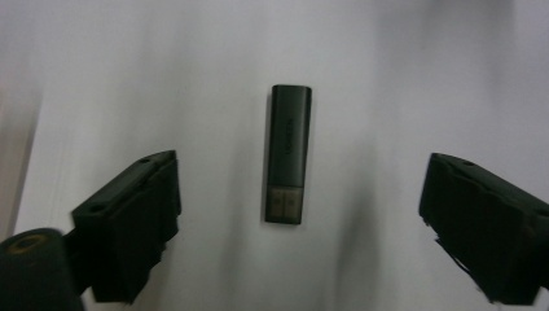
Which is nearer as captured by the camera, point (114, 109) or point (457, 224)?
point (457, 224)

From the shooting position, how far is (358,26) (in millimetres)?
140

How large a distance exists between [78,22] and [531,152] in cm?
23.2

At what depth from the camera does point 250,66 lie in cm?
13.9

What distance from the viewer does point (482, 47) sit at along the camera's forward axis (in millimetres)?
136

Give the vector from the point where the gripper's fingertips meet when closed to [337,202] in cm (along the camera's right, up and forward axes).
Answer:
(1.8, -1.5, 1.4)

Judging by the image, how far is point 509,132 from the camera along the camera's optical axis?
0.425ft

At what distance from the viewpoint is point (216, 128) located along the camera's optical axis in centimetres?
13.4

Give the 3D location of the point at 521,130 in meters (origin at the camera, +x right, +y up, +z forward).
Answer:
(0.116, 0.012, 0.130)

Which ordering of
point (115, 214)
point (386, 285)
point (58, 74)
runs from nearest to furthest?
point (115, 214) < point (386, 285) < point (58, 74)

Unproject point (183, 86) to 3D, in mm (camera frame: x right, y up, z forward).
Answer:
(-44, 34, 138)

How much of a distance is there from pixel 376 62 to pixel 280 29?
0.166 feet

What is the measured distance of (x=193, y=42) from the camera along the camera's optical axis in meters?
0.14

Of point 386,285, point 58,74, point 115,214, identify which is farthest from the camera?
point 58,74

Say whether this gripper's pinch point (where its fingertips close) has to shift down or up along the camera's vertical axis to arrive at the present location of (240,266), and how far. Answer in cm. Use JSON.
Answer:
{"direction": "down", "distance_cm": 4.2}

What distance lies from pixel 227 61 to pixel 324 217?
8.8 cm

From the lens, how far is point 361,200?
0.13 meters

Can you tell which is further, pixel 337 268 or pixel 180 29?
pixel 180 29

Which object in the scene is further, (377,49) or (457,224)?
(377,49)

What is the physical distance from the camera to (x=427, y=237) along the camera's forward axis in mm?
123

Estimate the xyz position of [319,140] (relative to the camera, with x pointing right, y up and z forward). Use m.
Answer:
(0.022, 0.007, 0.132)

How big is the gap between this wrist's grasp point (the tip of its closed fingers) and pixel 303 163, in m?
0.01

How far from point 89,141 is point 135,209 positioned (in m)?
0.09

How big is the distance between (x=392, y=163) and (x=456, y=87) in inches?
1.94

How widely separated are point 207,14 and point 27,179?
0.12 meters

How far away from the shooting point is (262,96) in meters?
0.14

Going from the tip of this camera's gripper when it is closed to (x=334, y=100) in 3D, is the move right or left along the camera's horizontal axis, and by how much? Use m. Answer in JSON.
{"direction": "right", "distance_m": 0.019}
